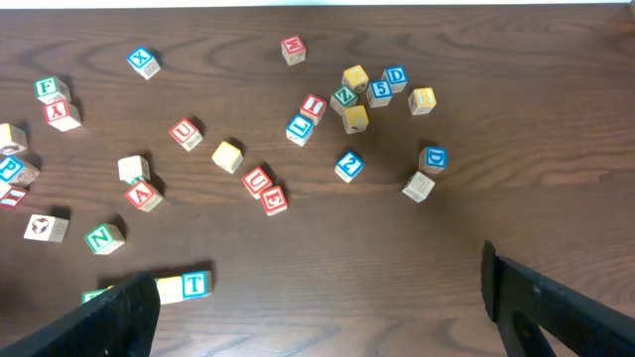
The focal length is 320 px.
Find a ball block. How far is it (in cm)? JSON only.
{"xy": [420, 184], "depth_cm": 45.9}
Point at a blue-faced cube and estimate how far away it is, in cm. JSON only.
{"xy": [301, 125], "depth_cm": 47.2}
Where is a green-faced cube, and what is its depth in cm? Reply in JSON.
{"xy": [104, 238], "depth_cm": 41.3}
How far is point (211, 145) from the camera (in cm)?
48.9
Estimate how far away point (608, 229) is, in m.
0.49
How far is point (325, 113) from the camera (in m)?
0.52
